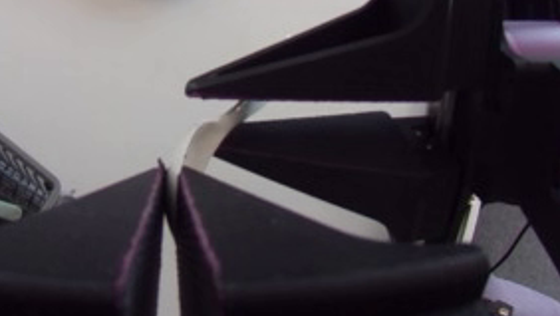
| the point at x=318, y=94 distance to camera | 12.6 centimetres |
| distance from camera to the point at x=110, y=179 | 33.2 centimetres |
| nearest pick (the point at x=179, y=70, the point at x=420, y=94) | The point at x=420, y=94 |
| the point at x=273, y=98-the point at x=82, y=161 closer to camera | The point at x=273, y=98 |
